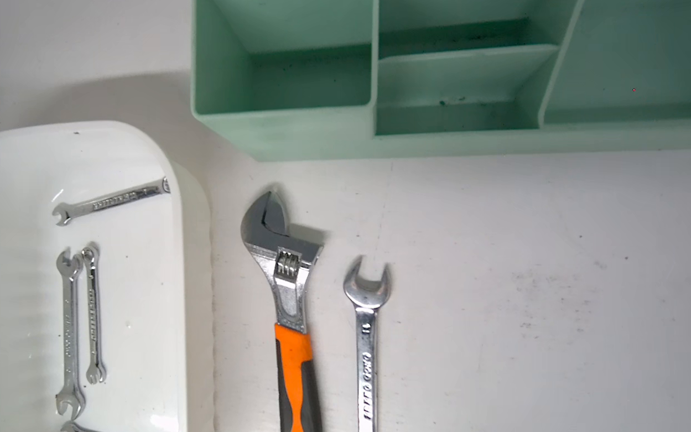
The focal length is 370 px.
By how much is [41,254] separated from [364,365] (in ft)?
0.846

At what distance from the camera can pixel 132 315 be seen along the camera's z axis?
249 millimetres

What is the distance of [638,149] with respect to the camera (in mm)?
238

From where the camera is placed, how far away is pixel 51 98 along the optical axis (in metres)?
0.264

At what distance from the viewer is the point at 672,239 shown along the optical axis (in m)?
0.239

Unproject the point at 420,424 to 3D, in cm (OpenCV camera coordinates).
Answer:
(4.7, 12.5, 23.8)

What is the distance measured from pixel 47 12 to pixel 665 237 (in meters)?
0.436

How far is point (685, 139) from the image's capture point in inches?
8.57

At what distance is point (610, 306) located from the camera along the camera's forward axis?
0.238 m

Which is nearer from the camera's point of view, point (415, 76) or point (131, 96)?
point (415, 76)

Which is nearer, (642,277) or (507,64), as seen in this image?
(507,64)

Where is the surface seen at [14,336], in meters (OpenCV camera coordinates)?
(-0.254, 0.085, 0.240)

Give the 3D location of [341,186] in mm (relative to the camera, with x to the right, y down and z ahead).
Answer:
(-4, -17, 250)

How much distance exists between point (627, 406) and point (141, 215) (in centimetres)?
32.7

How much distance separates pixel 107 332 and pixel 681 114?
379 mm

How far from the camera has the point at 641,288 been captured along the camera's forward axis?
9.38 inches

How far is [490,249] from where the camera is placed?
0.797 feet

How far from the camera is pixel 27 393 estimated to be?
9.58 inches

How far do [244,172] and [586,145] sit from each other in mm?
198

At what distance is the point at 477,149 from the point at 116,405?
0.297 m
